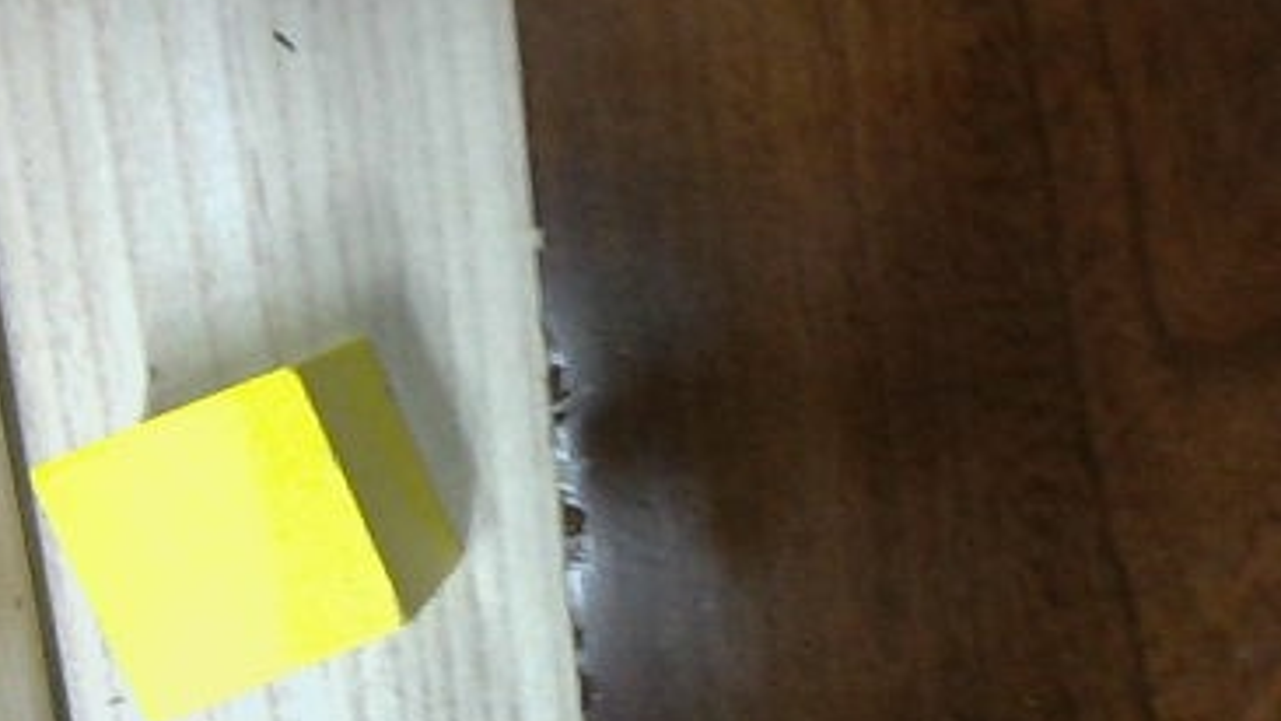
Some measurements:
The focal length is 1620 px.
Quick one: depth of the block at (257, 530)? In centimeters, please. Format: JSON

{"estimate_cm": 27.9}

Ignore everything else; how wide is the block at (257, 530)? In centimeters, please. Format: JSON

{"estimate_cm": 6.3}

